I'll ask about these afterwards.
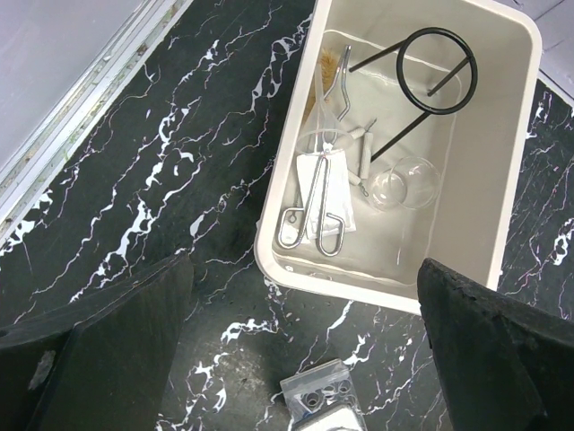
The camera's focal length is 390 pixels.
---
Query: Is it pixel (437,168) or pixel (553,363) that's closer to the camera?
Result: Pixel (553,363)
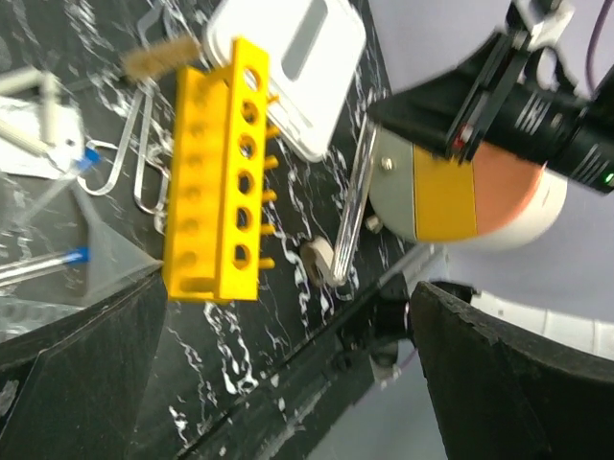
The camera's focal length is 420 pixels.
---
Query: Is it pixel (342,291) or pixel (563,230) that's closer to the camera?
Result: Pixel (342,291)
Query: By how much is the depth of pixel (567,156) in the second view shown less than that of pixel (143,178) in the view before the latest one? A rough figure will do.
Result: 11 cm
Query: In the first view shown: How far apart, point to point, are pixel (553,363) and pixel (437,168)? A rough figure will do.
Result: 41 cm
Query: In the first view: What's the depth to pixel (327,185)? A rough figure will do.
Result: 45 cm
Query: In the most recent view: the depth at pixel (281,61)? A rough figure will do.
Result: 52 cm
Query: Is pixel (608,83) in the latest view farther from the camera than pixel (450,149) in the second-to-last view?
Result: No
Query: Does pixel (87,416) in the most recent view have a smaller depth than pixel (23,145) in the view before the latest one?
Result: Yes
